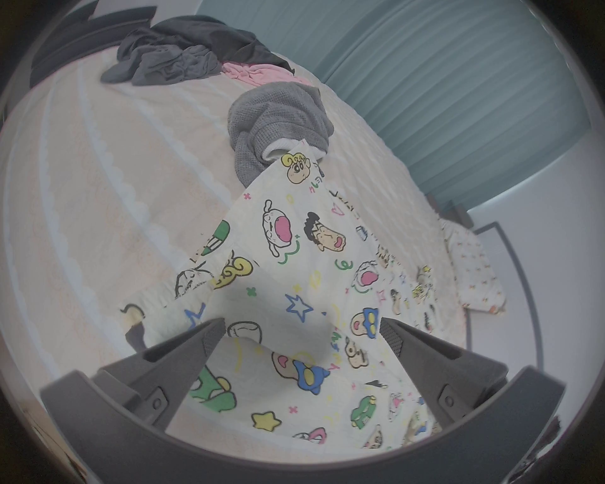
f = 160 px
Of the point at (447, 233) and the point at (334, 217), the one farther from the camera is the point at (447, 233).
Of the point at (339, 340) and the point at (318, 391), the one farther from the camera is the point at (339, 340).
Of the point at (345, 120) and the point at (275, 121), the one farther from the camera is the point at (345, 120).
